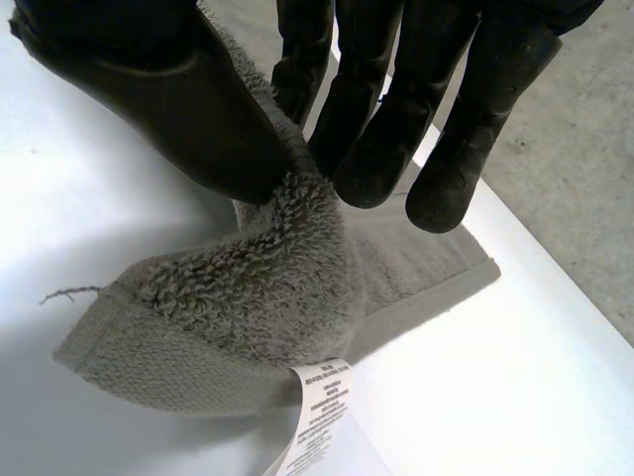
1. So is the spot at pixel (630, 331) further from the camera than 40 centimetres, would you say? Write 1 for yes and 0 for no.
1
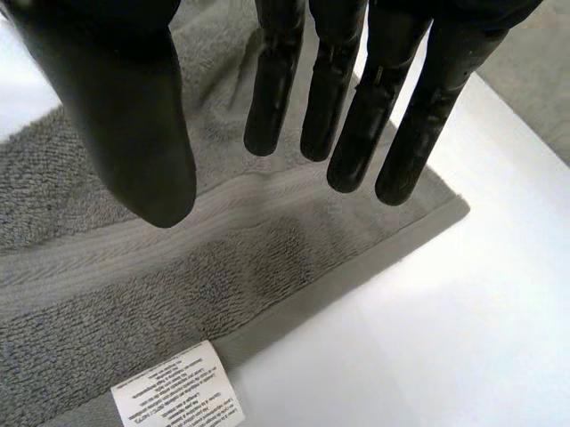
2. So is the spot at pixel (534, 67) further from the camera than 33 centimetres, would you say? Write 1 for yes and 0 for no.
1
